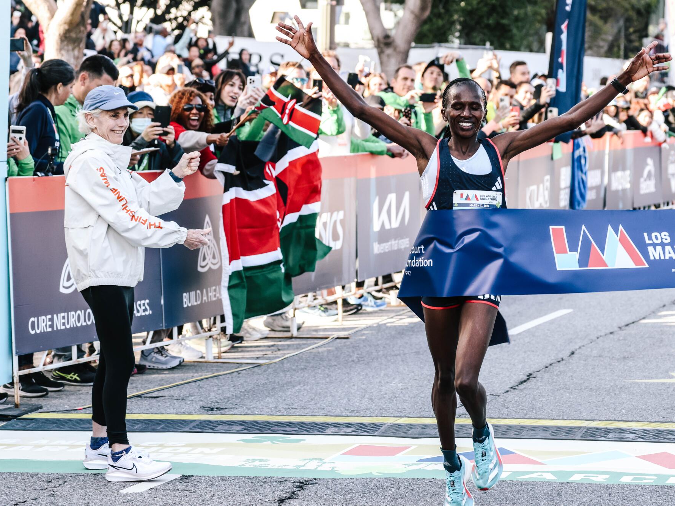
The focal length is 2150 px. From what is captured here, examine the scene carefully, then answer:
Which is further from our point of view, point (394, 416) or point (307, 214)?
point (307, 214)

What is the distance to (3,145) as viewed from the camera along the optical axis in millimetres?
14478

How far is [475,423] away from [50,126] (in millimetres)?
6467

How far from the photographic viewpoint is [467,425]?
13.5m

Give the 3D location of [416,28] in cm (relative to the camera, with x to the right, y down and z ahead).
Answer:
(202, -573, 5486)

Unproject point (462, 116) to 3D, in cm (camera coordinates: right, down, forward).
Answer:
(60, -65, 1026)

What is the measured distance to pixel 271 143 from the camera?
18.5 m

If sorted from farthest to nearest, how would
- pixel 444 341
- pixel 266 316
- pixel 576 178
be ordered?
pixel 576 178 → pixel 266 316 → pixel 444 341

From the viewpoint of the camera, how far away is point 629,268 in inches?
438

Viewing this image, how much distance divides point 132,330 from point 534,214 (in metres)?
6.27

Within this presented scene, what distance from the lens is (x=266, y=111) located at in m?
18.0

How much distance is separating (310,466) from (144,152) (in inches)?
172

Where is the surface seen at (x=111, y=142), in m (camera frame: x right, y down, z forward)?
(-1.21, -0.60, 11.54)

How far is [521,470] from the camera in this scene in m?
11.3

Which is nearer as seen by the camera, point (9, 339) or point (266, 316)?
point (9, 339)

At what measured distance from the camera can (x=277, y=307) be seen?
18895 millimetres

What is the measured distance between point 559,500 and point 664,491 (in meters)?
0.55

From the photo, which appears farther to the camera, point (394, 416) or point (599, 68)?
point (599, 68)

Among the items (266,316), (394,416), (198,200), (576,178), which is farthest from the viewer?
(576,178)

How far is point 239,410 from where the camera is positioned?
14544 millimetres

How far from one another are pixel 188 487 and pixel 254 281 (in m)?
7.46

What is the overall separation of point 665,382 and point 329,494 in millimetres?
5679

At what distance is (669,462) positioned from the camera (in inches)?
449
